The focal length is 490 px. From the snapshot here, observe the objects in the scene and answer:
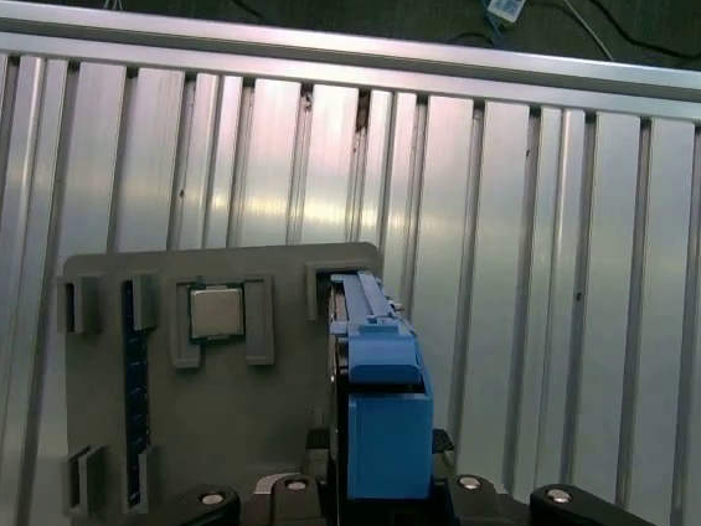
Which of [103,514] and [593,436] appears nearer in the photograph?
[103,514]

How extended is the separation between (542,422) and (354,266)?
16.9 centimetres

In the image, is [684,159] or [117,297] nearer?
[117,297]

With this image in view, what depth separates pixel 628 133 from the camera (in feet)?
1.141

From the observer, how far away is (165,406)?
0.316 m

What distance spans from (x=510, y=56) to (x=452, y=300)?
0.576 feet

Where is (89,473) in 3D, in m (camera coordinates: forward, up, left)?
(0.294, -0.128, 0.158)

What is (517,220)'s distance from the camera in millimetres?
341

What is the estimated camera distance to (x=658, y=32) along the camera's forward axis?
1240 millimetres

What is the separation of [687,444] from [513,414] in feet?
0.409

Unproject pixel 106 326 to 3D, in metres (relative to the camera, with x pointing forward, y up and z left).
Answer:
(0.309, -0.041, 0.155)

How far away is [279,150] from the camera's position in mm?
335

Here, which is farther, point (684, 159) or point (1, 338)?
point (684, 159)

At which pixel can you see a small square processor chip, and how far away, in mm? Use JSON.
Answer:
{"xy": [215, 313], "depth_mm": 312}

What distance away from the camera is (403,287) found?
0.337m

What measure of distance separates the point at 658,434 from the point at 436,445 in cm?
28.3

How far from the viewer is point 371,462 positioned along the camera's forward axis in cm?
11.6

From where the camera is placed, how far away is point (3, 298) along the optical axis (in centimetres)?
32.1
